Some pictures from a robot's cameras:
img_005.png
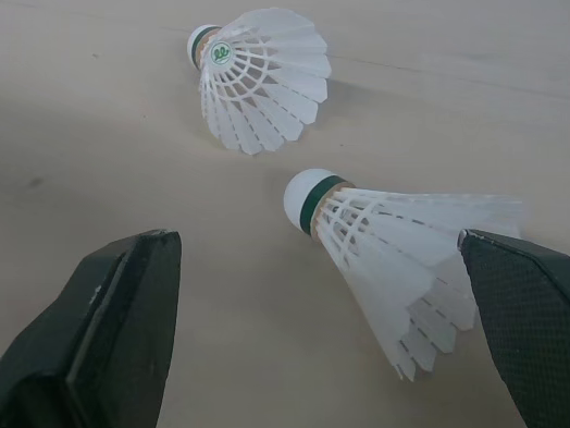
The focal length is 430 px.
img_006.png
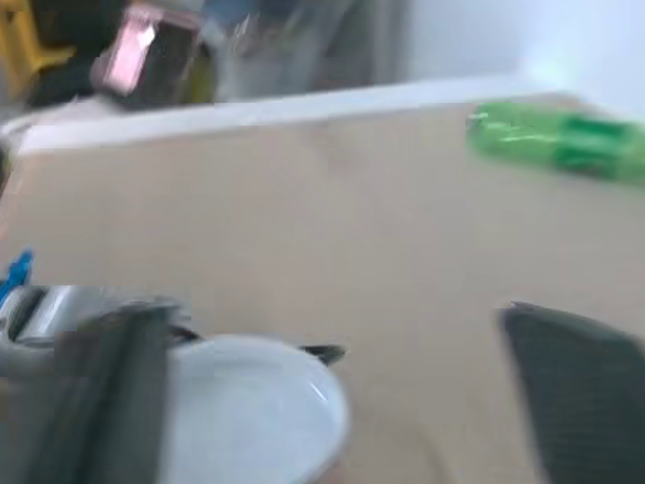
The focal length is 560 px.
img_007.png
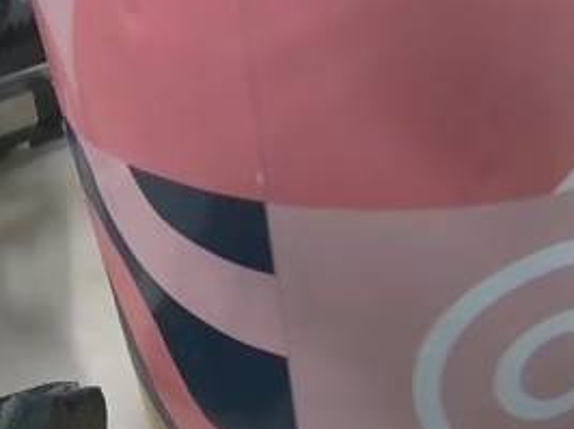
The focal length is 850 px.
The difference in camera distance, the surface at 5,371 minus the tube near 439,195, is 7.2 cm.
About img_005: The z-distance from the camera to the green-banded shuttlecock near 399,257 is 12.5 cm.
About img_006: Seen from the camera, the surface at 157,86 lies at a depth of 91.4 cm.
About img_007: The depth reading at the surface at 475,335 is 6.8 cm.
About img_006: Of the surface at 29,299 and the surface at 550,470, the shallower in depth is the surface at 550,470.
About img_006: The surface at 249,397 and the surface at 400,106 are 67.5 cm apart.
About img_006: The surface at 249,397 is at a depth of 17.1 cm.
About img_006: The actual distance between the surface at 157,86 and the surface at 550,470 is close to 92.9 cm.
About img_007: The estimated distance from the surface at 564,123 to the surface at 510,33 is 0.8 cm.
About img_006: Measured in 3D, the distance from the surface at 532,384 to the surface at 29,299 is 29.9 cm.
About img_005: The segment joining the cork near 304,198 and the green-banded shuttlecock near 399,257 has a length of 4.4 cm.
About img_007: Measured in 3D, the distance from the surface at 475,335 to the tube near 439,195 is 1.4 cm.
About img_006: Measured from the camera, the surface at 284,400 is 17.1 cm away.
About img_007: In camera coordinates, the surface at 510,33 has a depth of 5.6 cm.
